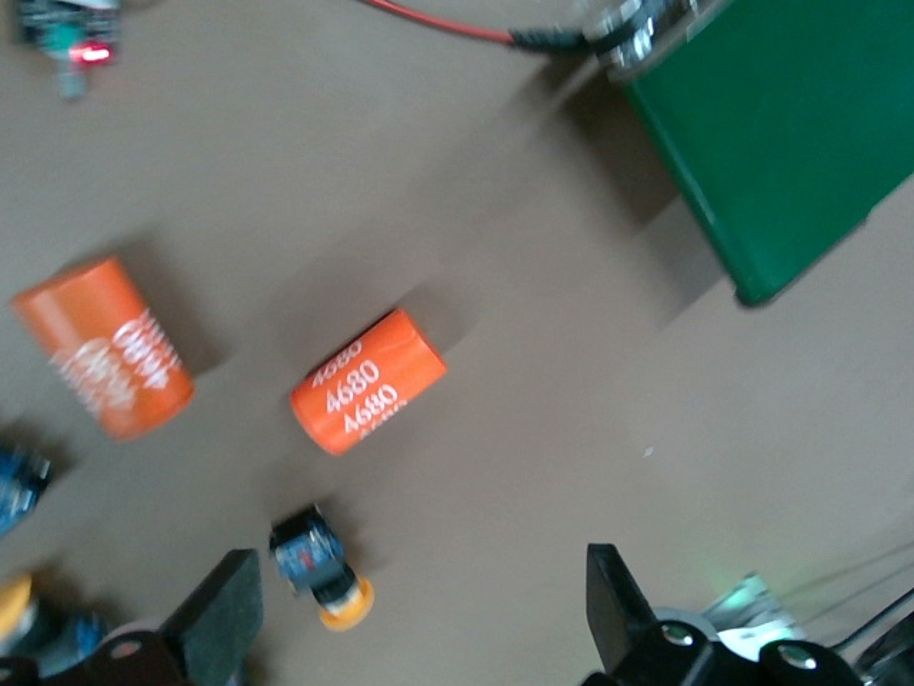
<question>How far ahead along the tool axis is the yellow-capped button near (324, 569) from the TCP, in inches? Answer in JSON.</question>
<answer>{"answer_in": 7.1}</answer>
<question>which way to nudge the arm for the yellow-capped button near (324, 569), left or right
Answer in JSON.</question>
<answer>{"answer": "left"}</answer>
